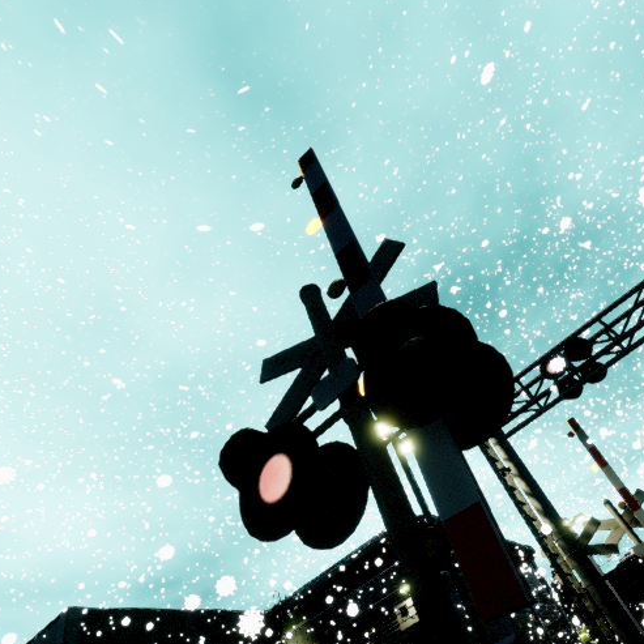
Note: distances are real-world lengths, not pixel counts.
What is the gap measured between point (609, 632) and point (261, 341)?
33.2 ft

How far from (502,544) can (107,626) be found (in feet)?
112

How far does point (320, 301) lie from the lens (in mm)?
3744

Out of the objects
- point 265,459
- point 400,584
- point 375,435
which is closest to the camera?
point 375,435

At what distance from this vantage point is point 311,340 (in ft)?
12.6

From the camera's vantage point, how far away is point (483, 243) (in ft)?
28.1

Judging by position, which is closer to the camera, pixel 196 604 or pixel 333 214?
pixel 333 214

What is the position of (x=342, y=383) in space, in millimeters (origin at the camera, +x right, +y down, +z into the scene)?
(155, 430, 2831)

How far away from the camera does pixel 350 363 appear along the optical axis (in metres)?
2.87

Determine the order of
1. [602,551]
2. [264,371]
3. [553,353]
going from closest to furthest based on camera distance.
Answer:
[264,371]
[602,551]
[553,353]

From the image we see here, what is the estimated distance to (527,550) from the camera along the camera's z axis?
129ft

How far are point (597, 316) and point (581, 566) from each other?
6446mm

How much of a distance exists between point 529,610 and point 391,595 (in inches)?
626

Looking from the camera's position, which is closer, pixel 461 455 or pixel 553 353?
pixel 461 455

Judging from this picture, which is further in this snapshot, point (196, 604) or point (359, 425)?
point (196, 604)

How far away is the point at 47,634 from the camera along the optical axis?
26.6 meters

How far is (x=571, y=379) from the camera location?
11940 mm

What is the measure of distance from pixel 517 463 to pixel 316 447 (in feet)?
34.4

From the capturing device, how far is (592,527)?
31.6 ft

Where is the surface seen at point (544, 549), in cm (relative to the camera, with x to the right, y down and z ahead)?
(540, 553, 935)

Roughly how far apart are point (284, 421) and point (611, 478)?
11.3m

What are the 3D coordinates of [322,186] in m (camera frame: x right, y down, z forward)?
(0.03, -1.49, 4.80)

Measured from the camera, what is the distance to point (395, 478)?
92.2 inches
